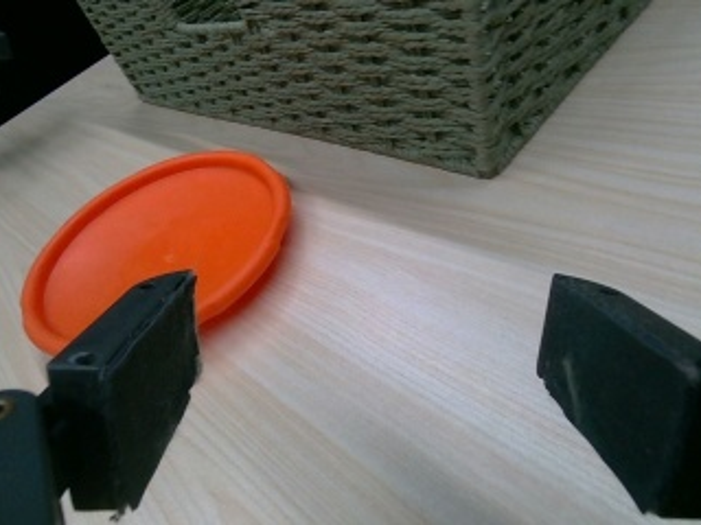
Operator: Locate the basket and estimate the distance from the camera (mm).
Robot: x=373, y=66, 228 mm
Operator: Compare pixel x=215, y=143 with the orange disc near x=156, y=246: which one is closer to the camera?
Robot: orange disc near x=156, y=246
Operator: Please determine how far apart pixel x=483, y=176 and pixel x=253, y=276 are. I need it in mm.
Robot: 119
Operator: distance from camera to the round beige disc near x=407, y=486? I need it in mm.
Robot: not in this picture
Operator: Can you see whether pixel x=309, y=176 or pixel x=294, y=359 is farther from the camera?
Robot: pixel x=309, y=176
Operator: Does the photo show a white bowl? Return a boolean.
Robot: false
